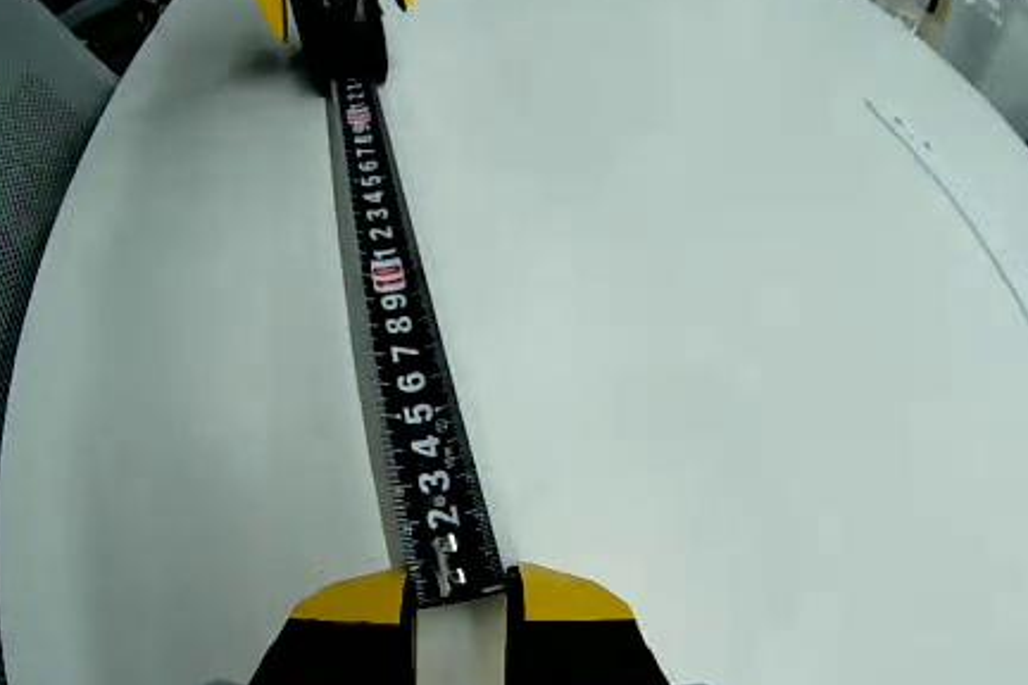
Measure the width of the black tape measure seen at (434, 495) from the image. No need to be exact.
Answer:
approximately 3 cm
In this picture, how far from the camera is the black tape measure seen at (434, 495)? No need to be exact.
Answer:
approximately 12 cm
